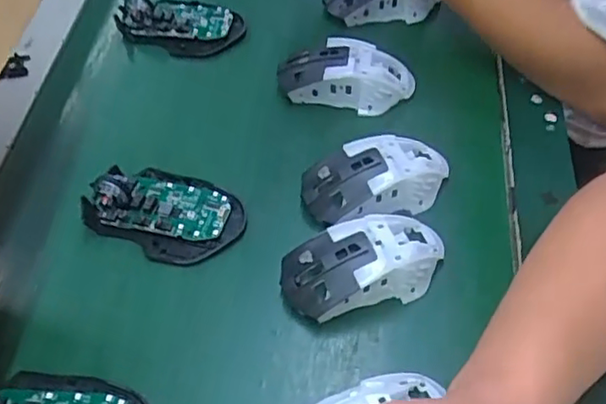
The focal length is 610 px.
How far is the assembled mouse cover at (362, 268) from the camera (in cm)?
42.5
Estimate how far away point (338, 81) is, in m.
0.508
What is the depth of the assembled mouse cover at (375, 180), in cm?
46.8
